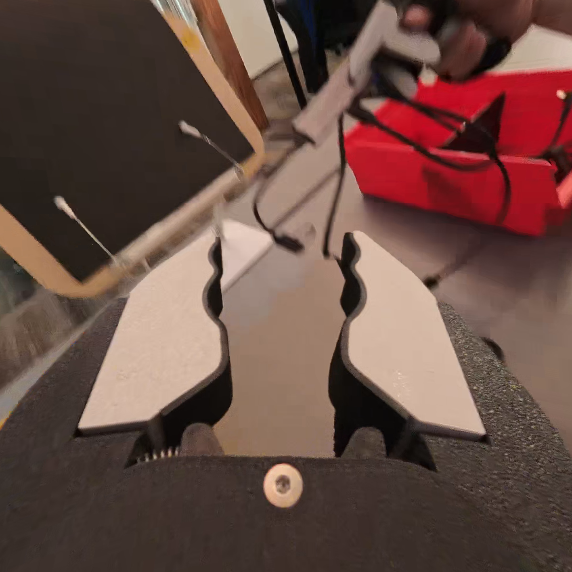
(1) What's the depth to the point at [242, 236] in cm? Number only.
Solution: 58.5
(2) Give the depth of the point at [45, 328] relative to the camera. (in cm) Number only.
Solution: 207.5
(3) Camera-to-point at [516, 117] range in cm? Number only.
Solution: 45.4
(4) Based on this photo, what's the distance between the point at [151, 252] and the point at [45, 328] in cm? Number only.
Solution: 216.9
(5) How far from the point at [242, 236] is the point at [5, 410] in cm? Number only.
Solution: 44.0
